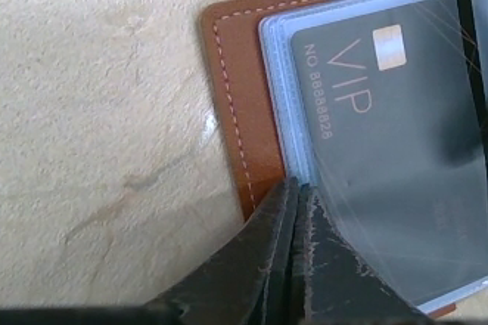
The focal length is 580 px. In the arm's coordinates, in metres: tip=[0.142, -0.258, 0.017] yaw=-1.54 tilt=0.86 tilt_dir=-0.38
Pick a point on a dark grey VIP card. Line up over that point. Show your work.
Dark grey VIP card: at (389, 79)
Where the gripper would land: (289, 192)
Gap right in the picture ≈ 0.026 m
Gap up in the picture ≈ 0.030 m
Picture right, in the arm's axes = (cos(yaw), sin(yaw)) = (cos(-1.54), sin(-1.54)) = (0.031, -1.000)
Picture up, in the arm's axes = (-sin(yaw), cos(yaw)) = (1.000, 0.031)
Move = gap right · picture right + gap up · picture up = 0.026 · (0.031, -1.000) + 0.030 · (1.000, 0.031) = (0.031, -0.025) m
Target = tip + move = (0.142, -0.258) + (0.031, -0.025) = (0.173, -0.283) m
Distance to move = √(0.031² + (-0.025)²) = 0.040 m
Already lined up (within 0.02 m)? 0.040 ≥ 0.02, so no
